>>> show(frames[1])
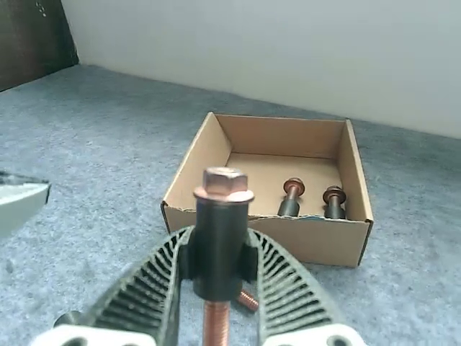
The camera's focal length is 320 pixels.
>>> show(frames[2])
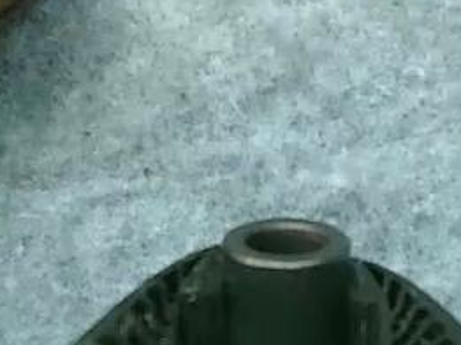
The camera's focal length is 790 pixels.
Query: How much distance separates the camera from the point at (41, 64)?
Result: Around 18 centimetres.
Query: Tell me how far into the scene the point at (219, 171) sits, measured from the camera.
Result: Around 16 centimetres.
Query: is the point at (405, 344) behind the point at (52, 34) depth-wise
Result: No.
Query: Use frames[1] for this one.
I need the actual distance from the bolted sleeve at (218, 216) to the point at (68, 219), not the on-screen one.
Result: Around 26 centimetres.
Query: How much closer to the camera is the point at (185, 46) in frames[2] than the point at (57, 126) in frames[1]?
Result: 31 centimetres.
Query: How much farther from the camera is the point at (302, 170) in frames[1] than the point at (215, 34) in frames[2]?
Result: 19 centimetres.
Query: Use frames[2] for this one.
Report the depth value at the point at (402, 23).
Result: Around 15 centimetres.
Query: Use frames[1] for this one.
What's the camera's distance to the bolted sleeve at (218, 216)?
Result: Around 11 centimetres.
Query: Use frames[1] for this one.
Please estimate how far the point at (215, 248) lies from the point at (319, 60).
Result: Around 39 centimetres.
